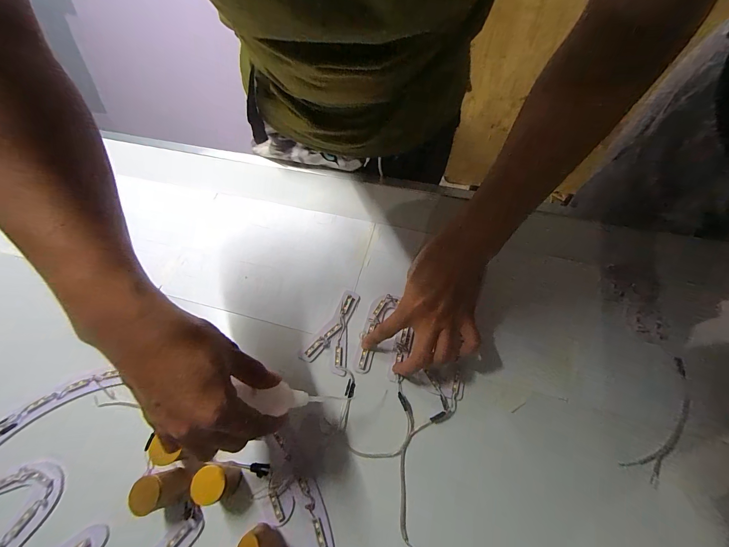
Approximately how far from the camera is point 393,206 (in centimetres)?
50.2

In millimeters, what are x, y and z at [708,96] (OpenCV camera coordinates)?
(393, -202, 354)

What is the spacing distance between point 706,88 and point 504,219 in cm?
28.7

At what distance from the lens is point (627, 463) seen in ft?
1.100

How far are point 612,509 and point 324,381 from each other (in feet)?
1.079

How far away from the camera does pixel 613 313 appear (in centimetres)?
40.5

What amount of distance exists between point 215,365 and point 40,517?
32.4 centimetres

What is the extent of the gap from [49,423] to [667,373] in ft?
2.465

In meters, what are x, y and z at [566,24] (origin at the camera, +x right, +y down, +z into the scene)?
(0.434, -0.534, 0.665)

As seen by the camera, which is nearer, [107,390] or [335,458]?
[335,458]

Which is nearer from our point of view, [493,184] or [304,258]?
[493,184]

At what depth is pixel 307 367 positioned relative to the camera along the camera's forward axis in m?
0.393

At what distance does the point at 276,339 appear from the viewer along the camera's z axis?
40.7 centimetres

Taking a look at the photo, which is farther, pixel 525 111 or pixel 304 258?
pixel 304 258

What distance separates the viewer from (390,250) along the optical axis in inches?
18.22

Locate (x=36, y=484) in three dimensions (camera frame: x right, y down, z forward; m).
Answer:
(-0.367, 0.237, 0.347)

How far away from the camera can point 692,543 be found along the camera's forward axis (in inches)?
11.60

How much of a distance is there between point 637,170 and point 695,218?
9.0 cm

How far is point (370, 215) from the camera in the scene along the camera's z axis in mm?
489

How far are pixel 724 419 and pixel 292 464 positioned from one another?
1.587 ft

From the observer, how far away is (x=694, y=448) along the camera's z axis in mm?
336
